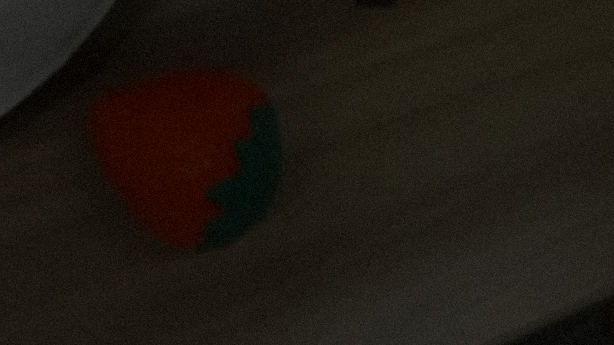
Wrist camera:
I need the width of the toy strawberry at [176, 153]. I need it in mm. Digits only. 43
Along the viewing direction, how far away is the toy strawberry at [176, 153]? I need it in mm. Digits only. 204
